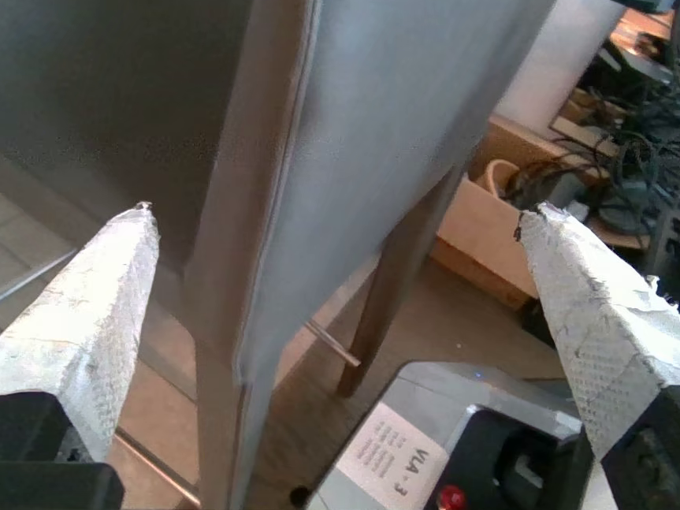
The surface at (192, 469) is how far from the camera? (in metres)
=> Roughly 0.738 m
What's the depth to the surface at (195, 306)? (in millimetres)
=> Roughly 255 mm
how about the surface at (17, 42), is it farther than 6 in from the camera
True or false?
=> True
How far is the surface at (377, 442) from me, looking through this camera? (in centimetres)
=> Roughly 58.9 cm
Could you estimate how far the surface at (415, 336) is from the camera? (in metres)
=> Roughly 1.038 m
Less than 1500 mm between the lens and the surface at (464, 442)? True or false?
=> True
